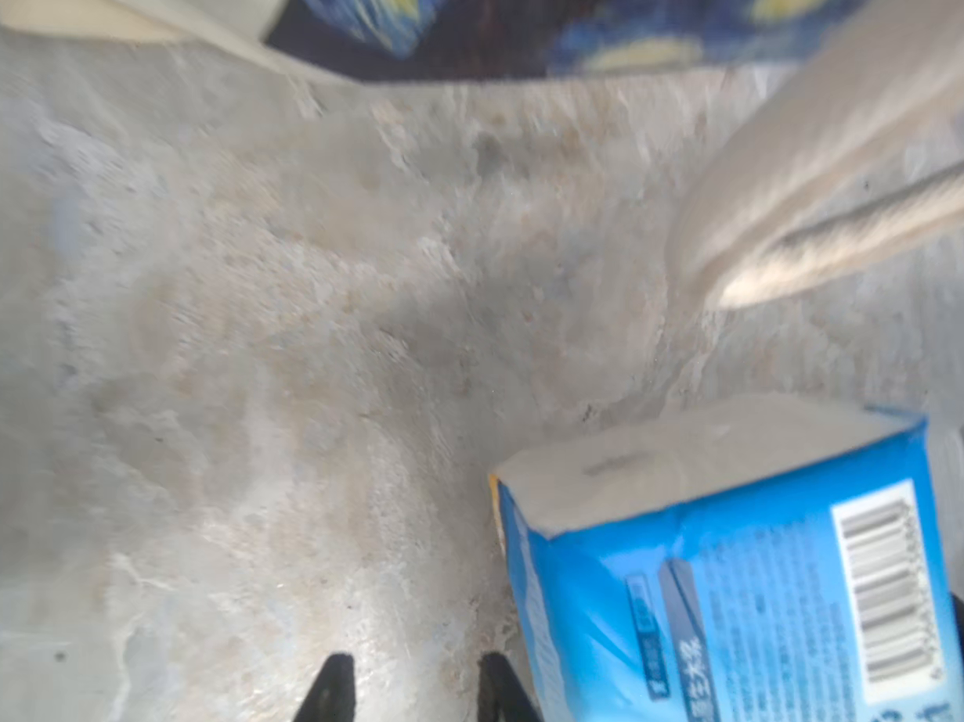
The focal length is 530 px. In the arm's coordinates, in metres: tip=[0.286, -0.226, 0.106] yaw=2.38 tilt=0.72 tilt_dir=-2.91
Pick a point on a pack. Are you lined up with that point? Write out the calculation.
Pack: at (735, 629)
Where the gripper would land if it went straight down: (302, 565)
Error right in the picture ≈ 0.068 m
Error up in the picture ≈ 0.001 m
Picture right, in the arm's axes = (cos(yaw), sin(yaw)) = (cos(2.38), sin(2.38)) = (-0.724, 0.690)
Picture up, in the arm's axes = (-sin(yaw), cos(yaw)) = (-0.690, -0.724)
Move = error right × picture right + error up × picture up = 0.068 × (-0.724, 0.690) + 0.001 × (-0.690, -0.724) = (-0.050, 0.046) m
New position = tip + move = (0.286, -0.226) + (-0.050, 0.046) = (0.236, -0.180) m
Distance to move = √((-0.050)² + 0.046²) = 0.068 m
Lined up (within 0.02 m)? 0.068 ≥ 0.02, so no
